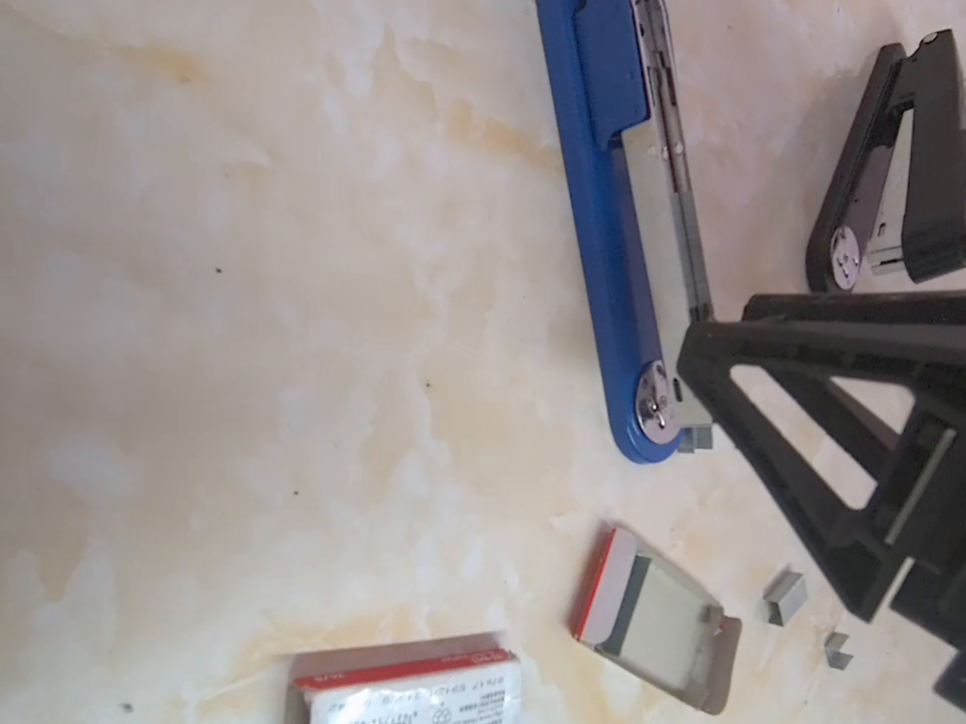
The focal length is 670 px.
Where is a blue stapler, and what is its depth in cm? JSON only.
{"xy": [604, 21], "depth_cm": 20.2}
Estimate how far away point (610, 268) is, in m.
0.22
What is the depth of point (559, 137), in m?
0.22
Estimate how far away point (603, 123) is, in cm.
21.2
